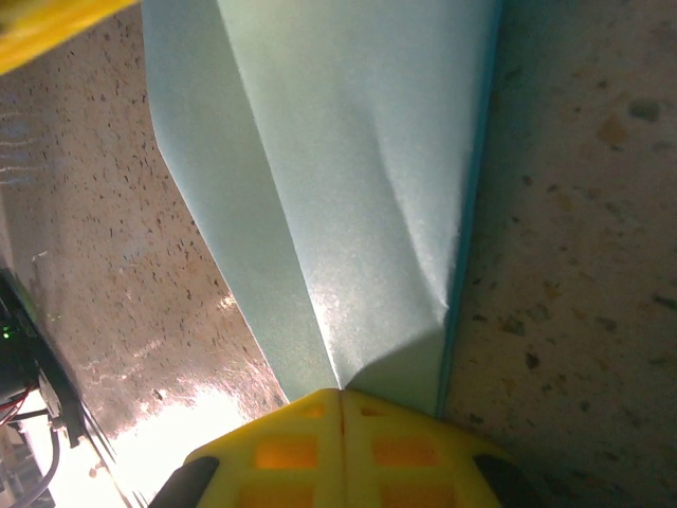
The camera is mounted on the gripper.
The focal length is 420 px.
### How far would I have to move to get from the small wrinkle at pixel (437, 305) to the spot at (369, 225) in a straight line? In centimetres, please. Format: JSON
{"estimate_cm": 1.8}

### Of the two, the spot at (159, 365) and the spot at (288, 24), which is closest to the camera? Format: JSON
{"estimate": "spot at (288, 24)"}

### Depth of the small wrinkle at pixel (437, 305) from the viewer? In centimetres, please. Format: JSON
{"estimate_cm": 6.8}

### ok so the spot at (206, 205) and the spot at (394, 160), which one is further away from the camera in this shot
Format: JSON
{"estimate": "spot at (206, 205)"}

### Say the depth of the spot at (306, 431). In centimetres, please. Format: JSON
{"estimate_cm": 7.2}

